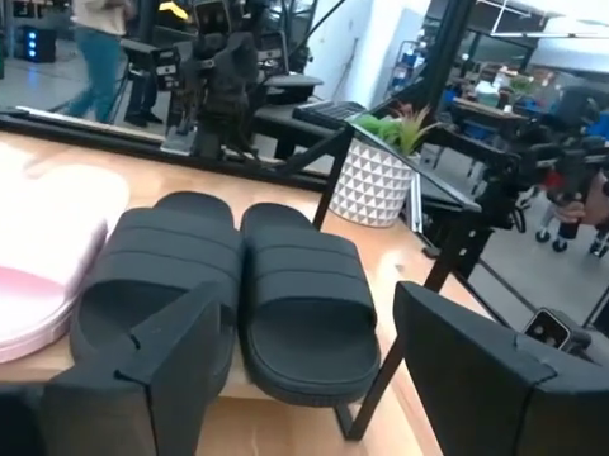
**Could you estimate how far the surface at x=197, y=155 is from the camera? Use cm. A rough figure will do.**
72 centimeters.

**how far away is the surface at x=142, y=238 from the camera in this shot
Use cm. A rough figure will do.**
28 centimeters.

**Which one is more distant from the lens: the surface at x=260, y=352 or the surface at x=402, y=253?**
The surface at x=402, y=253.

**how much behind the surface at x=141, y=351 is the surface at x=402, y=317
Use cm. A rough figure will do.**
4 centimeters.

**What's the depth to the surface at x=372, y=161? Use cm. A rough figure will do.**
64 centimeters.

